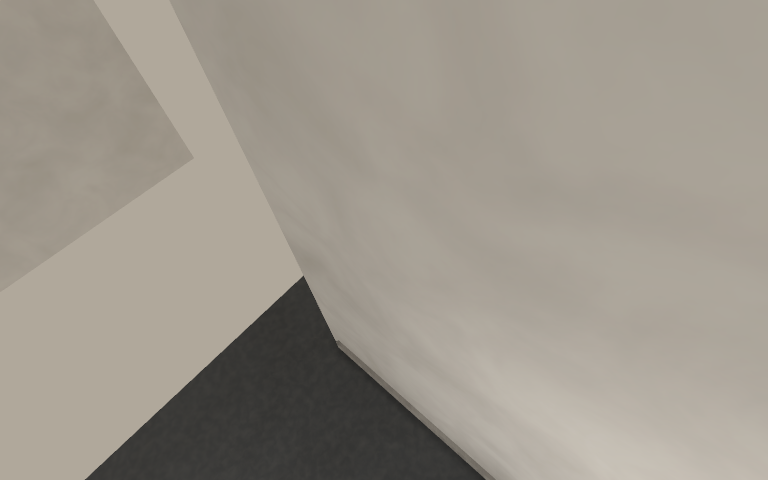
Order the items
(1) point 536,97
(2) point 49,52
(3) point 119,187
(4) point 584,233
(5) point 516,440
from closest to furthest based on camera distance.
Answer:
(1) point 536,97 < (4) point 584,233 < (5) point 516,440 < (2) point 49,52 < (3) point 119,187

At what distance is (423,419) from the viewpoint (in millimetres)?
2203

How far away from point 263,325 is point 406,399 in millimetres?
1049

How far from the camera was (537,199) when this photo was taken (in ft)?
1.682

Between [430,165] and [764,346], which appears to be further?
[430,165]

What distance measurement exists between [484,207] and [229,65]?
2.092ft

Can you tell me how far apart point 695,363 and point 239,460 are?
233.6 cm

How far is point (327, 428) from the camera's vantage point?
2295mm

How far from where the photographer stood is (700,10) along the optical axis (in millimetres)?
281

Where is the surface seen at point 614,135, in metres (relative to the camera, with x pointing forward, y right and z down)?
(0.386, 0.217, -0.098)

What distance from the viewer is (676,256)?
1.408ft

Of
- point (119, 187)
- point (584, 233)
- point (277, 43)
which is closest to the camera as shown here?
point (584, 233)

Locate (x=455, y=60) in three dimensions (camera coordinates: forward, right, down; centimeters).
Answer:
(45.4, 7.9, -19.9)

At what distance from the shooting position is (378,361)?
6.702ft

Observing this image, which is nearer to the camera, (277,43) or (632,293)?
(632,293)

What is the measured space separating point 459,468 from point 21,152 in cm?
324.7

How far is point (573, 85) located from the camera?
1.246 feet

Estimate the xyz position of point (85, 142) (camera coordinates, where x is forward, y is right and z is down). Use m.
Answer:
(2.848, -2.077, -0.678)

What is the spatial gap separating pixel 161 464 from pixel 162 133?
2359mm

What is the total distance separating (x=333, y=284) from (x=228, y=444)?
4.506 ft

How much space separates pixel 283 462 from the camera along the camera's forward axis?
87.25 inches

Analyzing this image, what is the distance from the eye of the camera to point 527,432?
1.176 m

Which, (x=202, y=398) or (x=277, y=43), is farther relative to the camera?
(x=202, y=398)
